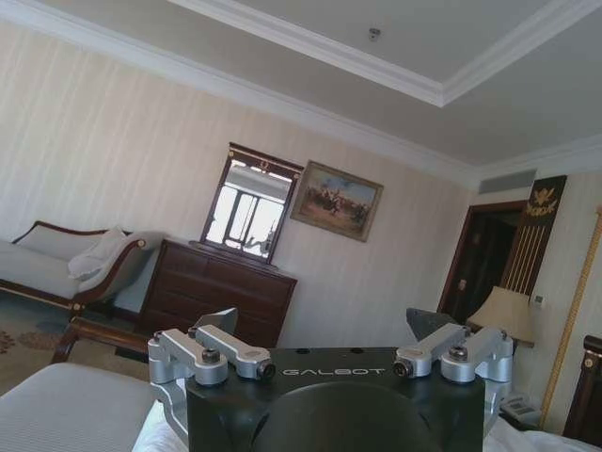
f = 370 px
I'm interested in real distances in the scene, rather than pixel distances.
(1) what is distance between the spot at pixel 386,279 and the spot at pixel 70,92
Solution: 350 cm
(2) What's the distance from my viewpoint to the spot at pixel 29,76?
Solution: 334 cm
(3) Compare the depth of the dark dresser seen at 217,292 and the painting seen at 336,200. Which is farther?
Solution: The painting
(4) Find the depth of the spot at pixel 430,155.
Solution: 384 cm
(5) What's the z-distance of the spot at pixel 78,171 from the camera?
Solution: 340 cm
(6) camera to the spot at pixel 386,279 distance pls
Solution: 379 cm
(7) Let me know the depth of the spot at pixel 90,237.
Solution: 329 cm
